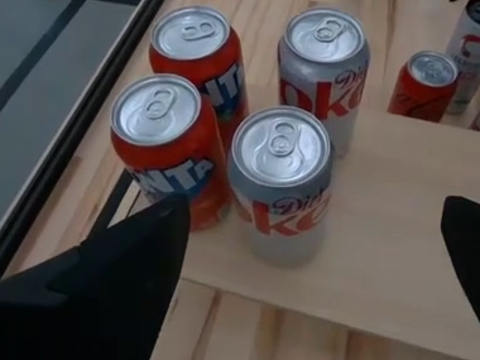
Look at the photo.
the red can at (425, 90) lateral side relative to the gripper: Right
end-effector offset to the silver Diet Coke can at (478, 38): 0.21 m to the right, 0.01 m up and 0.37 m forward
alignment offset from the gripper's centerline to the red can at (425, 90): 0.14 m to the right and 0.04 m down
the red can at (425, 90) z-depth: 0.44 m
